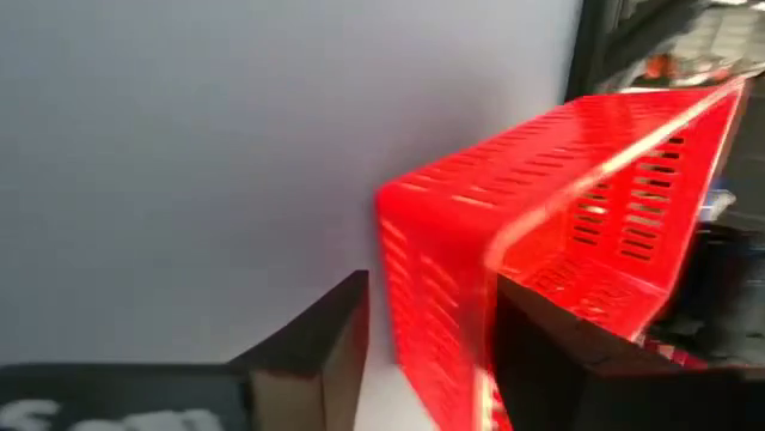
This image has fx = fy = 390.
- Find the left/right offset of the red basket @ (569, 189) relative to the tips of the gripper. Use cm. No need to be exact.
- right by 3 centimetres
